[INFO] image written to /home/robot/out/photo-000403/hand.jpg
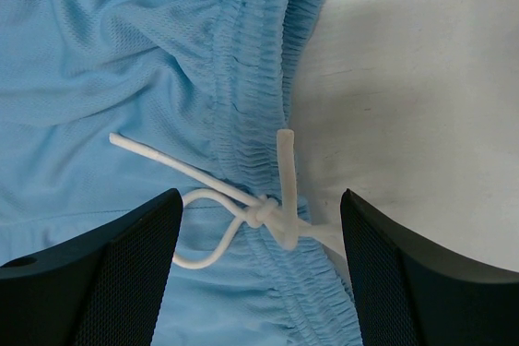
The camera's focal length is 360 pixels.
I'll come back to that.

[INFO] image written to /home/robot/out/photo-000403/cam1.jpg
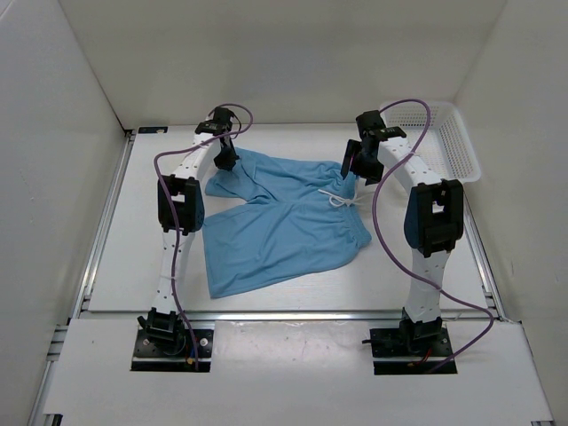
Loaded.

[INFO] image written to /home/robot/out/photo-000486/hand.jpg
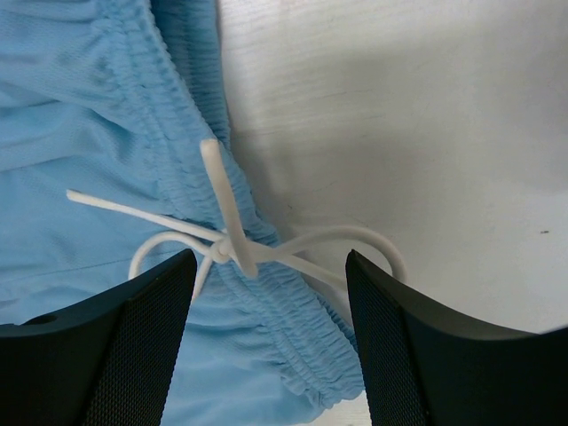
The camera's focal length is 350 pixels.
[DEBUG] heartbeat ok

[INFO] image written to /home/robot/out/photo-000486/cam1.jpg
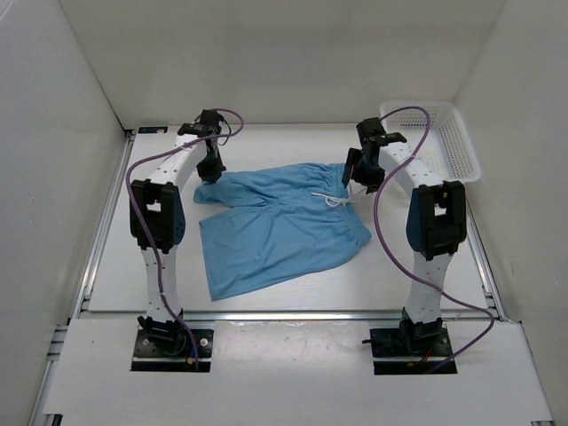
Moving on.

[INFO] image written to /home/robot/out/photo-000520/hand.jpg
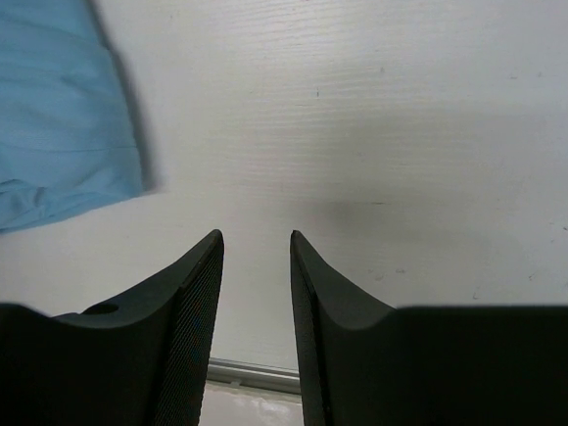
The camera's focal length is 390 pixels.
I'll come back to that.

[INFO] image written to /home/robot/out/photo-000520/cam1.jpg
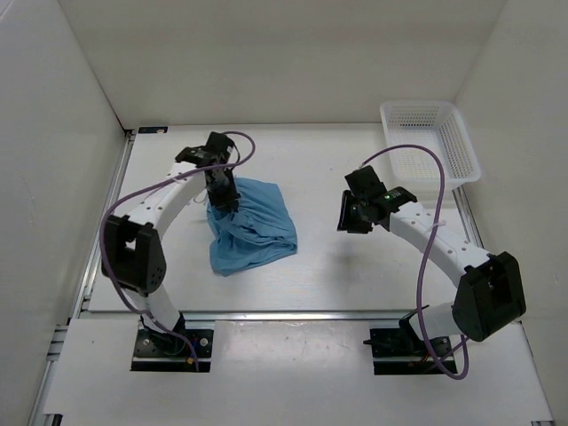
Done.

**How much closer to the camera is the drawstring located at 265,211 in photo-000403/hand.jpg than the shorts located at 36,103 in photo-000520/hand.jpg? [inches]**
1.8 inches

